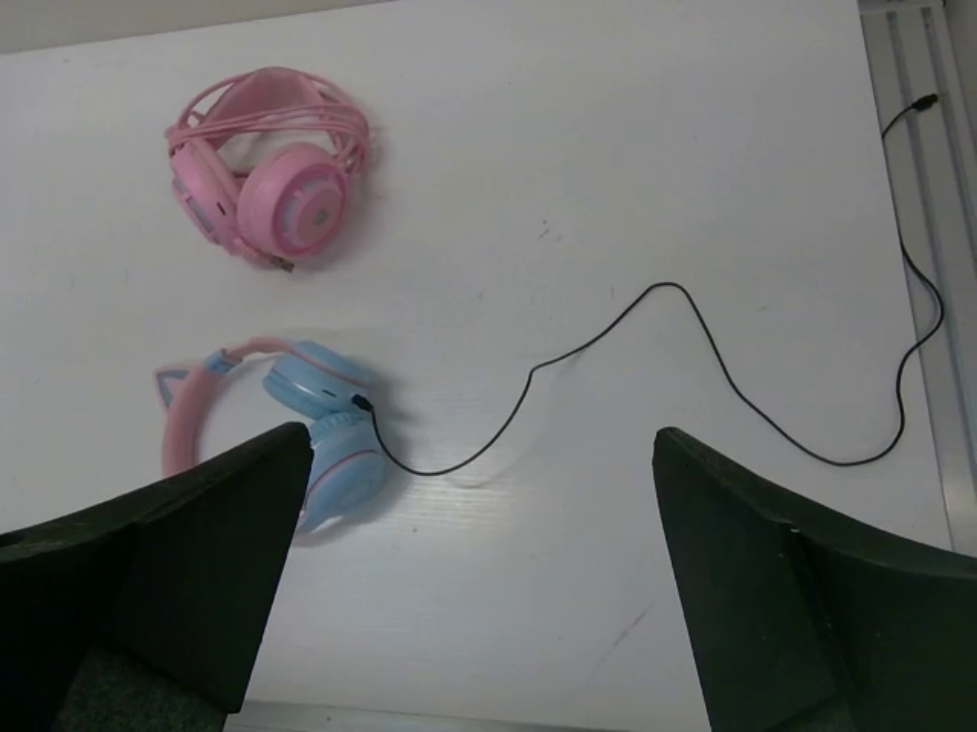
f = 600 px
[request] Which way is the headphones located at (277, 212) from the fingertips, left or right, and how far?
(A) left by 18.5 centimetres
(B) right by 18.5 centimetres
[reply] A
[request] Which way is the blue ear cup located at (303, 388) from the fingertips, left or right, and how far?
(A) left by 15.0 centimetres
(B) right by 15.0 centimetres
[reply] A
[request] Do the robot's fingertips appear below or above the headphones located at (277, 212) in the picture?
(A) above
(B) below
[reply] B
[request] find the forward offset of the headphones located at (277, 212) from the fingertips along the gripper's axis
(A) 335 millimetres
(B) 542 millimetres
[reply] A
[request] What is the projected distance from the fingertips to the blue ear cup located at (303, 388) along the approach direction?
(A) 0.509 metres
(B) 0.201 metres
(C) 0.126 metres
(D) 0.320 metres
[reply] B
